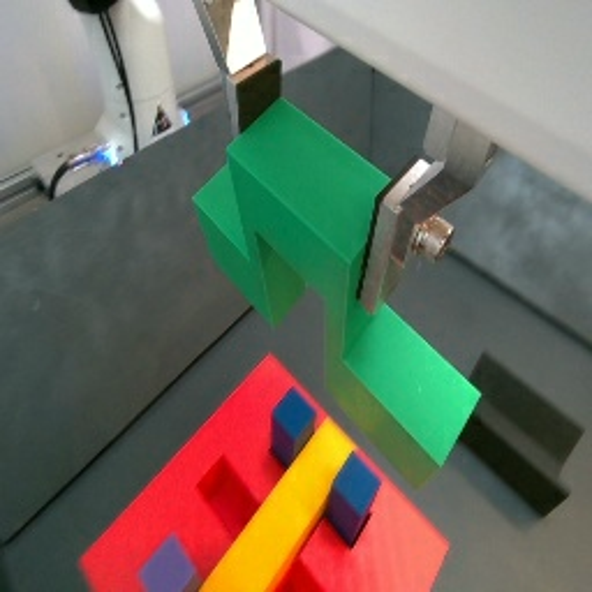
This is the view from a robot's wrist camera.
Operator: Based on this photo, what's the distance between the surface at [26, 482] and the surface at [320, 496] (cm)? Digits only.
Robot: 30.1
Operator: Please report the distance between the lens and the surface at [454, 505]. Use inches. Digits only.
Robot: 15.5
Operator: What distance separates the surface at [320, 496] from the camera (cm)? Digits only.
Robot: 31.5
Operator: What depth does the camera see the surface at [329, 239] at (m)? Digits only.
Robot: 0.129
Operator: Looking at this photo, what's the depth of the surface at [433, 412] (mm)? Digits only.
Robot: 162
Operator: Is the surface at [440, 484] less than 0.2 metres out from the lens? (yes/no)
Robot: no
